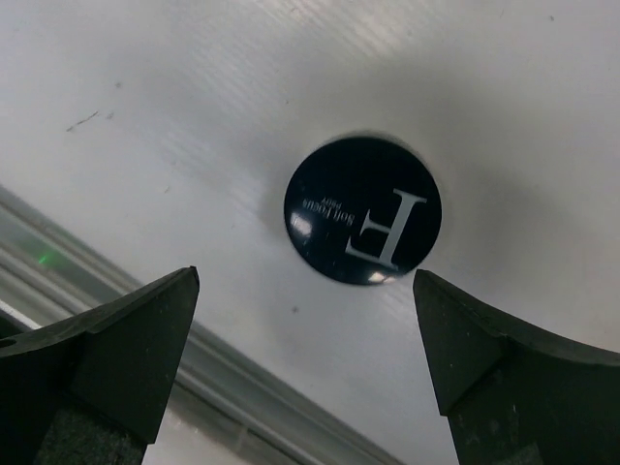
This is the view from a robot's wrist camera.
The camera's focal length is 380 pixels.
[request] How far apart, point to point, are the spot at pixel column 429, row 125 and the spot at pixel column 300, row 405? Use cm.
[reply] 17.3
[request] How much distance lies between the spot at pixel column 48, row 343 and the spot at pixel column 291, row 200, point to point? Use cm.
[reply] 9.6
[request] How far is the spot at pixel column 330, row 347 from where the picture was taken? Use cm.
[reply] 20.5
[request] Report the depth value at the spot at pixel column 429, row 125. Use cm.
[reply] 15.8
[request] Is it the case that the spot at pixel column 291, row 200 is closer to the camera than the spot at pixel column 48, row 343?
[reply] No.
